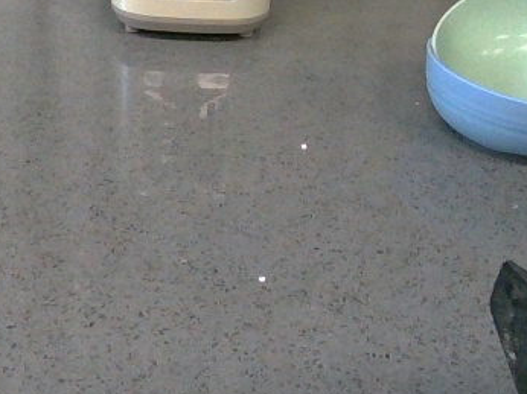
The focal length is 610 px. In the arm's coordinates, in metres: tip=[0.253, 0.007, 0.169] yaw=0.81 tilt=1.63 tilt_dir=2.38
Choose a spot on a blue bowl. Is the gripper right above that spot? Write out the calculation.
Blue bowl: pixel (506, 123)
Where the gripper would land: below the picture
Gap right in the picture ≈ 0.201 m
Gap up in the picture ≈ 0.266 m
Picture right, in the arm's axes = (cos(yaw), sin(yaw)) = (cos(0.81), sin(0.81)) = (0.689, 0.724)
Picture up, in the arm's axes = (-sin(yaw), cos(yaw)) = (-0.724, 0.689)
Move = gap right × picture right + gap up × picture up = 0.201 × (0.689, 0.724) + 0.266 × (-0.724, 0.689) = (-0.054, 0.329) m
Goal = tip + move = (0.253, 0.007) + (-0.054, 0.329) = (0.199, 0.336) m
Distance to move = √((-0.054)² + 0.329²) = 0.333 m
Lined up (within 0.02 m)? 0.333 ≥ 0.02, so no
